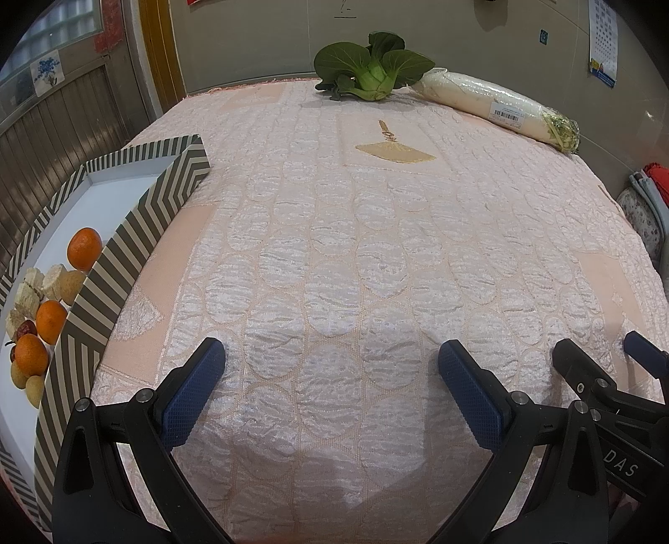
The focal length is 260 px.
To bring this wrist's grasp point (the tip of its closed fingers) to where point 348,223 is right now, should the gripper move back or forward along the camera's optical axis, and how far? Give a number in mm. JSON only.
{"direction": "forward", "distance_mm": 30}

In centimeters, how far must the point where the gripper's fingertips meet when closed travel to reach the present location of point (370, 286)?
3.5

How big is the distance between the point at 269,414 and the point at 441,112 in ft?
1.34

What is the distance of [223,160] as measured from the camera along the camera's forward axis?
21.7 centimetres

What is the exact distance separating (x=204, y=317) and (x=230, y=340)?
0.02 meters

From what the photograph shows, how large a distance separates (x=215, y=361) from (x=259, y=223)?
0.311 ft

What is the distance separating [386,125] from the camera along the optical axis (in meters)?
0.26

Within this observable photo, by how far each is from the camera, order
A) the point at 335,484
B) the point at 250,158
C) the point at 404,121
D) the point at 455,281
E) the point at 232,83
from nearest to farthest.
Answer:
the point at 335,484
the point at 455,281
the point at 250,158
the point at 404,121
the point at 232,83

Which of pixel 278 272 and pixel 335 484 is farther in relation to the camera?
pixel 278 272

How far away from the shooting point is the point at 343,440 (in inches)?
3.54

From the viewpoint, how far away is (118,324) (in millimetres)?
117

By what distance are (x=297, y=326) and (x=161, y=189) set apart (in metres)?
0.13

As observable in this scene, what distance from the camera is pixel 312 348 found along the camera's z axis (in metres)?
0.11

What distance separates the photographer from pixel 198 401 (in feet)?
0.26

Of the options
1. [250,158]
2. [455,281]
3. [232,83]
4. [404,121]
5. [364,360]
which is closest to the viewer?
[364,360]

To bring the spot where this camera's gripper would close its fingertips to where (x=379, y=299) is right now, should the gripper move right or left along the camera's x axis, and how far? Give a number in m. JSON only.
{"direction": "right", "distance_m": 0.025}

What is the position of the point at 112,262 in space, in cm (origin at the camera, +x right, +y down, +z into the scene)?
(-13.0, -0.7, 11.2)

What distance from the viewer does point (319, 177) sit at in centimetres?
19.2

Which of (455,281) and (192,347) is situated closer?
(192,347)

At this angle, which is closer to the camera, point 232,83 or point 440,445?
point 440,445

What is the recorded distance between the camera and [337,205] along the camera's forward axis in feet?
0.56

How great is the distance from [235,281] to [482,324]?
0.14m

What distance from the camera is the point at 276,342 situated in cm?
11.5

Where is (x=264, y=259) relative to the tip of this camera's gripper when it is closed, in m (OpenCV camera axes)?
(-0.038, -0.043, 0.014)

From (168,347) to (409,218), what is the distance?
16.6cm

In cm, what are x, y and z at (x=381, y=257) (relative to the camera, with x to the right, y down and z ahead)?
(2.9, -0.9, 14.4)

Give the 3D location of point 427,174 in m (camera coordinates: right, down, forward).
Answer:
(0.083, -0.085, 0.198)
